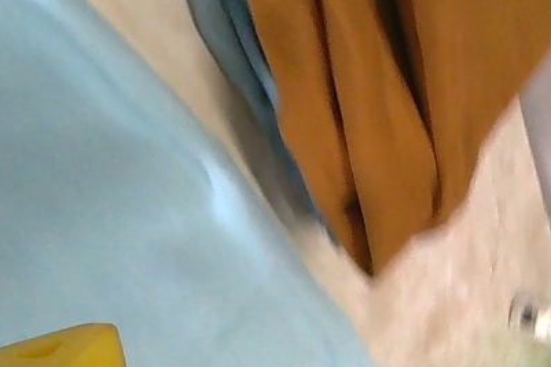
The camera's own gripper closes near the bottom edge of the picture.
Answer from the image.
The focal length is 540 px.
How far left/right must the TCP travel to sit in line with the trousers located at (83, 221)? Roughly is fine. Use a full sentence. Taken left-right from the claw, the trousers located at (83, 221) are located 11 cm left.
